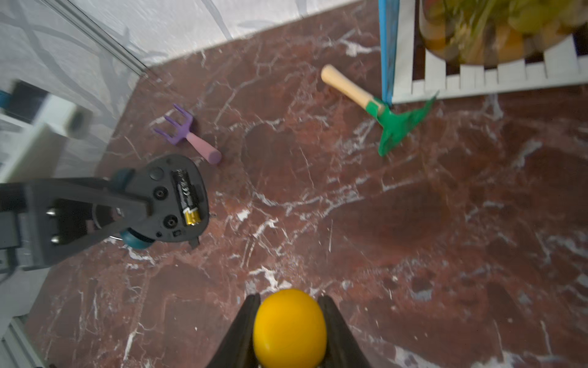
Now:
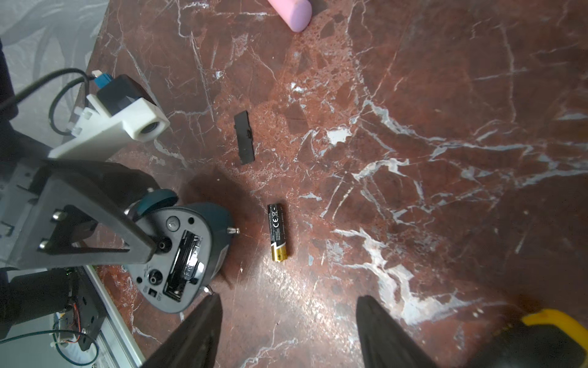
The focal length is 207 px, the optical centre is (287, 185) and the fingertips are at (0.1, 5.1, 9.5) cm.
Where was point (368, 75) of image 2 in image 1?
[252, 179]
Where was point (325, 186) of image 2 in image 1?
[240, 247]
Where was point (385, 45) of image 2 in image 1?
[257, 162]
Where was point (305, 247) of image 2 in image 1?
[234, 291]
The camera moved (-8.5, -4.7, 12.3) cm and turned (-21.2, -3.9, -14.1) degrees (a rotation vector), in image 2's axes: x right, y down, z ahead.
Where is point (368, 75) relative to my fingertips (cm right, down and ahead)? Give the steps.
In image 1: (252, 179)
Lens distortion: small
With the camera's turn undone = (252, 179) rotated by (21.2, 3.9, 14.1) degrees = (277, 91)
Shift in x = 277 - 368 = -91 px
Pixels from centre = 277 - 287 = -10 px
Depth = (focal length * move right - pixels from centre * move ahead) / shift = (207 * (-8.5) - (-10) * 12.3) / (-91) = (-1759.5 - (-123)) / (-91) = -1636.5 / (-91) = 18.0 cm
Right of the camera: about 7.1 cm
Down from the camera: about -8.9 cm
Offset = (right, down, depth) - fingertips = (7.1, -8.9, 18.0) - (0.1, 5.1, 9.5) = (7.0, -14.0, 8.5) cm
Between the fingers? no
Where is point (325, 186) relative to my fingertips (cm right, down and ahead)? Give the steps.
In image 1: (240, 247)
Lens distortion: small
With the camera's turn undone = (240, 247) rotated by (21.2, 3.9, 14.1) degrees = (252, 158)
Shift in x = 252 - 325 = -73 px
Pixels from centre = 252 - 287 = -35 px
Depth = (focal length * move right - pixels from centre * move ahead) / shift = (207 * (-8.5) - (-35) * 12.3) / (-73) = (-1759.5 - (-430.5)) / (-73) = -1329 / (-73) = 18.2 cm
Right of the camera = (x - centre x) * depth / focal length = (325 - 287) * 18.2 / 207 = 3.3 cm
Down from the camera = (y - centre y) * depth / focal length = (186 - 185) * 18.2 / 207 = 0.1 cm
Offset = (right, down, depth) - fingertips = (3.3, 0.1, 18.2) - (0.1, 5.1, 9.5) = (3.2, -5.0, 8.7) cm
Between the fingers? no
